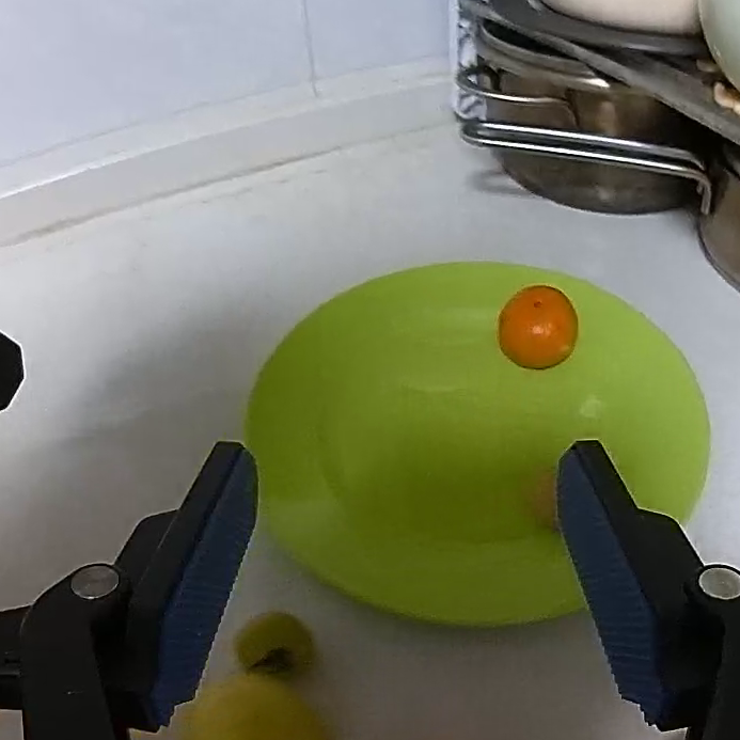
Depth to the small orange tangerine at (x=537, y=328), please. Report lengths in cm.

32.5 cm

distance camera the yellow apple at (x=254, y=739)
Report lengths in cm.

16.2 cm

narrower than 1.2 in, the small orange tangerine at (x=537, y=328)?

Nope

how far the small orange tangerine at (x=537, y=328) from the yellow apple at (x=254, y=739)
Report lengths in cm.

23.0 cm

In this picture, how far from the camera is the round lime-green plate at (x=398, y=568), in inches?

9.5 in

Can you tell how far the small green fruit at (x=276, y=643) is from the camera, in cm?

20.7 cm

